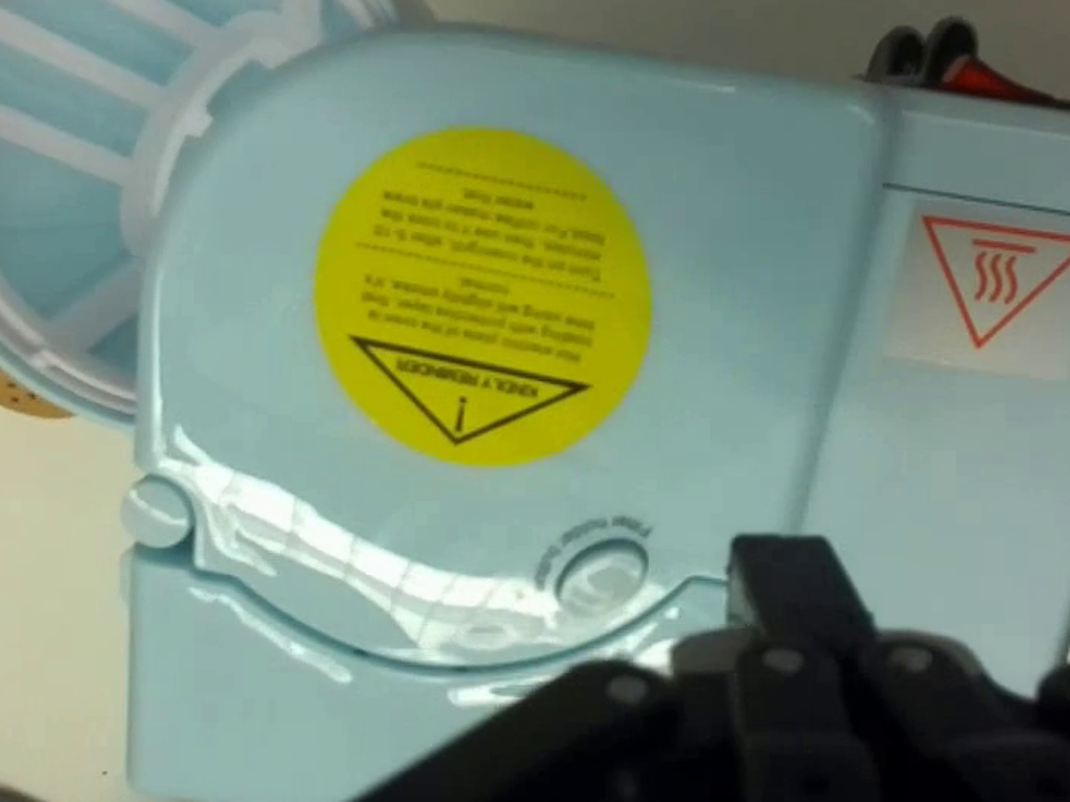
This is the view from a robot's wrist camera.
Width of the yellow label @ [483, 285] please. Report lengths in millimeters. 65 millimeters
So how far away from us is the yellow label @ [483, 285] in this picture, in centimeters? 21.4 centimeters
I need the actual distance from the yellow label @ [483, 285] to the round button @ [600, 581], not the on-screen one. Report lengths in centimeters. 6.5 centimeters
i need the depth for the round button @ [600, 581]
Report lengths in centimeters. 23.1 centimeters
